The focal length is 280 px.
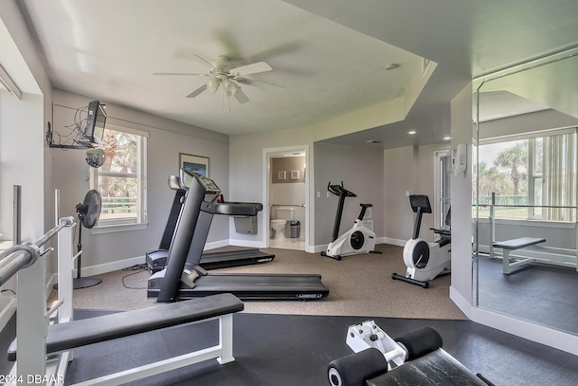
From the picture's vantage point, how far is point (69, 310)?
1918 mm

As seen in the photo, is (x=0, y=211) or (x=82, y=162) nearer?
(x=0, y=211)

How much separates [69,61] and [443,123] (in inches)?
183

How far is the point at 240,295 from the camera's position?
302 cm

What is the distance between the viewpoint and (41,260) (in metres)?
1.11

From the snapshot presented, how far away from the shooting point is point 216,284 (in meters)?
3.15

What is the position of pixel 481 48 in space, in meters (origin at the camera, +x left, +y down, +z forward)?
(-1.40, -1.05, 2.03)

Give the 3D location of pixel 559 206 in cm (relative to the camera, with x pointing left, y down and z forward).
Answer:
(-282, 14, 289)

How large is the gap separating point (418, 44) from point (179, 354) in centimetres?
279

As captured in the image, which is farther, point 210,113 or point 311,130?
point 311,130

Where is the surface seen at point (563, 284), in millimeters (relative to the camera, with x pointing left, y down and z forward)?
(-2935, 973, 2956)

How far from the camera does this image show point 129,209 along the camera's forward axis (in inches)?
174

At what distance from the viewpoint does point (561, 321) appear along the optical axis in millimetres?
2360

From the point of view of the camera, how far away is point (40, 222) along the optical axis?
2.87 m

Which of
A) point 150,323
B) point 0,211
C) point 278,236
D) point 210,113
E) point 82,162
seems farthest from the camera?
point 278,236

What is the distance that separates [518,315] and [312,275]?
2.01 meters

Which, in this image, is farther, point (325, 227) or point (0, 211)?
point (325, 227)

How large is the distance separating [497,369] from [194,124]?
5.24 metres

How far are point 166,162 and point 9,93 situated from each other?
7.45 ft

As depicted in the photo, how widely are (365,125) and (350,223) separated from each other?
2.23 meters

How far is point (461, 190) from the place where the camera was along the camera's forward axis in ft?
9.44

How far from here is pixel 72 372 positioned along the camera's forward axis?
71.3 inches

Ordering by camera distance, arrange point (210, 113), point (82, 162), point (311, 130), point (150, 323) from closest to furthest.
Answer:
point (150, 323) < point (82, 162) < point (210, 113) < point (311, 130)
